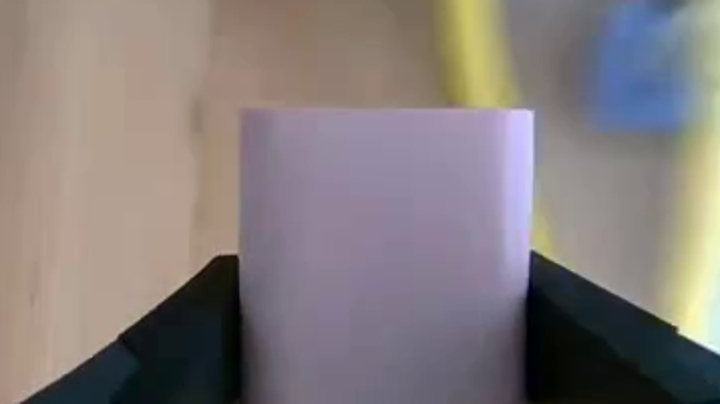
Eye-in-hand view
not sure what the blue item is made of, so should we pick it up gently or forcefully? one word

Gently

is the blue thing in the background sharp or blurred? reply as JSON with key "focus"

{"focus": "blurred"}

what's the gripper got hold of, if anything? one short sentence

It's holding a smooth pale lavender object between its dark fingers.

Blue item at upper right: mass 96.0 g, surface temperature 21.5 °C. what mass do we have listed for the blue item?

96.0 g

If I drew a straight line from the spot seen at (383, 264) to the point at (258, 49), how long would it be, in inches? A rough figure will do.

My estimate is 5 in.

